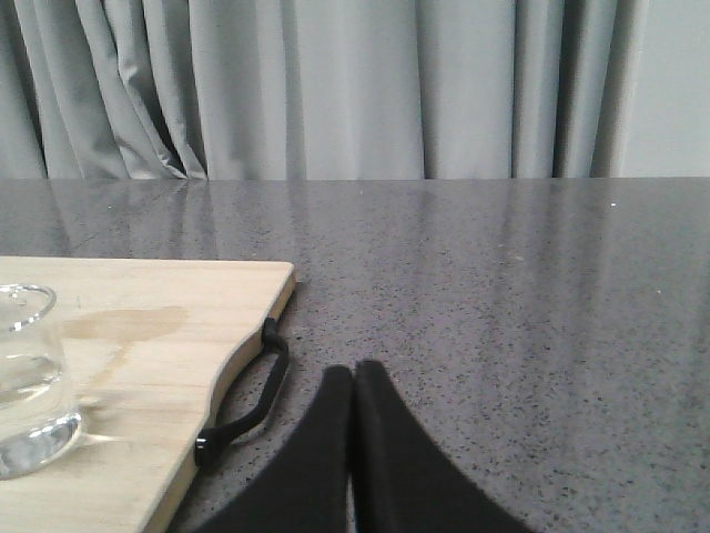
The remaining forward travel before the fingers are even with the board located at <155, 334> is 17.6 centimetres.
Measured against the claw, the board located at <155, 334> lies left.
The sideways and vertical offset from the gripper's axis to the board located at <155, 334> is 11.3 centimetres to the left and 7.9 centimetres down.
